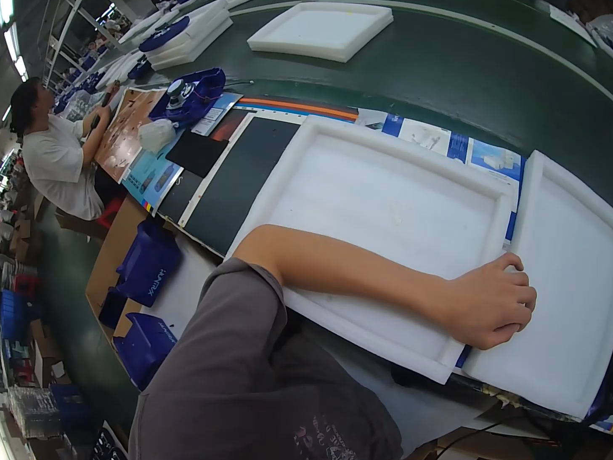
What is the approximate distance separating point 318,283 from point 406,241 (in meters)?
0.135

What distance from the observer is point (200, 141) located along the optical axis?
0.704 meters

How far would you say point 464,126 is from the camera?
381mm

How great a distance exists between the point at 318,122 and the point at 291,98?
16.6 cm

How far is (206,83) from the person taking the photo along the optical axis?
1.911ft

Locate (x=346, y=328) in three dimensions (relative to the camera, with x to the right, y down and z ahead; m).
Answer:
(0.049, 0.121, 0.299)

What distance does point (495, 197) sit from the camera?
0.300 metres

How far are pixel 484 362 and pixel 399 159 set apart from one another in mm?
307

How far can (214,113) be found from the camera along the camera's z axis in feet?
1.873

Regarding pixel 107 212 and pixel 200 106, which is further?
pixel 107 212

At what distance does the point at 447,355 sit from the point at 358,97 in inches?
18.46

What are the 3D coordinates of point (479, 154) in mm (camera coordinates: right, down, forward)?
(292, -130, 351)

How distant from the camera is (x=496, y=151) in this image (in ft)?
1.113

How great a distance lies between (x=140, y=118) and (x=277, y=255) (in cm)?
85.2

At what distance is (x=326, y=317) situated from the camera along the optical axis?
31.0cm

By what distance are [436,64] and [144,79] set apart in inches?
53.50

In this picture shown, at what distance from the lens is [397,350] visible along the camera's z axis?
0.893ft

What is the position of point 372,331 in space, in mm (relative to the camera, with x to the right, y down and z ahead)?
(82, 124, 291)

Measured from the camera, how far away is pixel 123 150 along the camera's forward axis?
0.704 metres
